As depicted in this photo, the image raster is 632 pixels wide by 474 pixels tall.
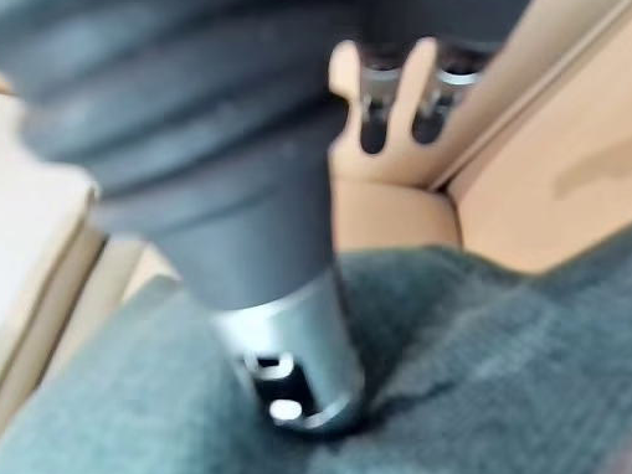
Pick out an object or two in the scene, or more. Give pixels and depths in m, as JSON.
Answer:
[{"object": "cushion", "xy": [522, 395], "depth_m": 0.075}]

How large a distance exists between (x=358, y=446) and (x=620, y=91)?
0.217m

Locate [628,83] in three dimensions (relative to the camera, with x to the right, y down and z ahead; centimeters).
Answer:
(15.5, -7.6, 18.5)

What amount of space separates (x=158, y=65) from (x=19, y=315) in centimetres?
46.4

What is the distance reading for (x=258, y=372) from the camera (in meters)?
0.077

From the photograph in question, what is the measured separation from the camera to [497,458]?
0.069 metres

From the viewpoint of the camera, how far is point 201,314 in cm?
10.4

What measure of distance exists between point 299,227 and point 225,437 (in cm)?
5.0

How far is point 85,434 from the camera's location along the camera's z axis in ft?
0.277

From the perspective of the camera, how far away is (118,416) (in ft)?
0.282

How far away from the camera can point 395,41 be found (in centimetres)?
7.4

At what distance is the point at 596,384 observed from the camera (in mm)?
71

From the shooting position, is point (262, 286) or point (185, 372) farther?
point (185, 372)

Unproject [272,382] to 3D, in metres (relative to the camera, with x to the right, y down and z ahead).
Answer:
(-0.009, 0.030, 0.078)

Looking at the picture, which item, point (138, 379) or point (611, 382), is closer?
point (611, 382)

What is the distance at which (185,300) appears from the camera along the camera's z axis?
11.0 cm

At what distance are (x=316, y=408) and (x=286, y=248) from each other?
0.128 ft

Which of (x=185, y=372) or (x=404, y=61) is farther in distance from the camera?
(x=404, y=61)
